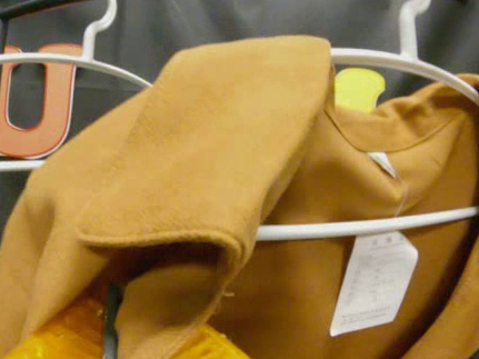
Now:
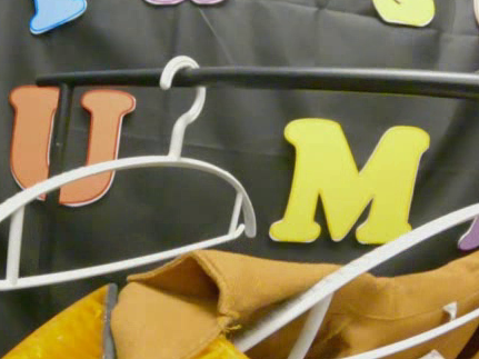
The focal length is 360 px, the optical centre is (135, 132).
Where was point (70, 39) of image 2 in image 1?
[24, 1]
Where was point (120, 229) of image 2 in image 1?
hidden
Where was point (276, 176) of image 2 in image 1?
hidden
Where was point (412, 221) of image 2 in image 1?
hidden
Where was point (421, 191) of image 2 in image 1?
hidden
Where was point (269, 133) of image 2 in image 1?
hidden
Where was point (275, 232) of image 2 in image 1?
hidden
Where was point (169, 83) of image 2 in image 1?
out of view
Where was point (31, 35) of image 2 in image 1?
out of view
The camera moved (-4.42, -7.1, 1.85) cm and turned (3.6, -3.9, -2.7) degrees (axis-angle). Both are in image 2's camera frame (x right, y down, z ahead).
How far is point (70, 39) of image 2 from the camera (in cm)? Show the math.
Match in image 1: (24, 1)
Lens distortion: too large to triangulate
Depth by eye ≈ 76.9 cm
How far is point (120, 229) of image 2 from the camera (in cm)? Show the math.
Match in image 1: hidden, so can't triangulate
Depth by eye ≈ 71.1 cm
